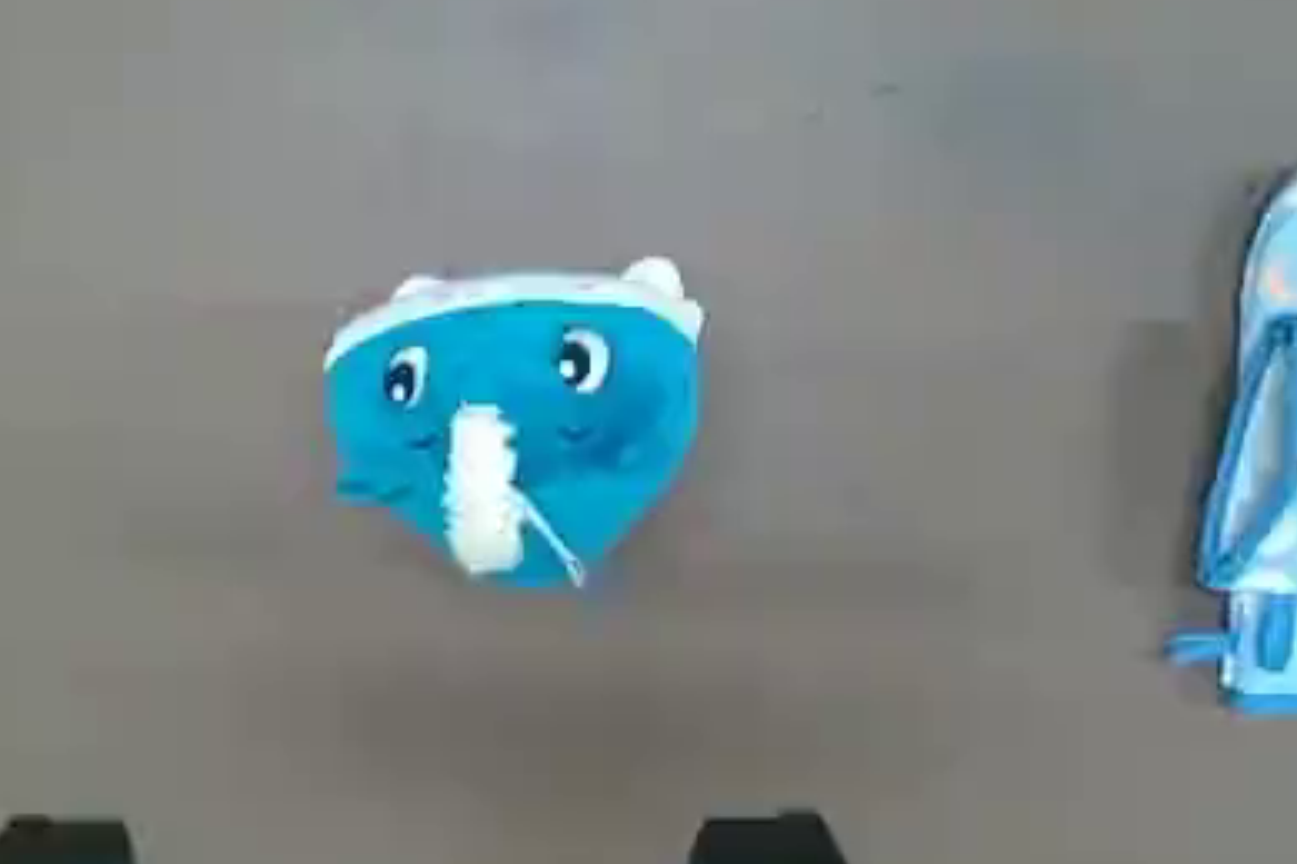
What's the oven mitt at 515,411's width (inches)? 5.1 inches.
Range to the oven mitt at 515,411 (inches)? 17.0 inches.
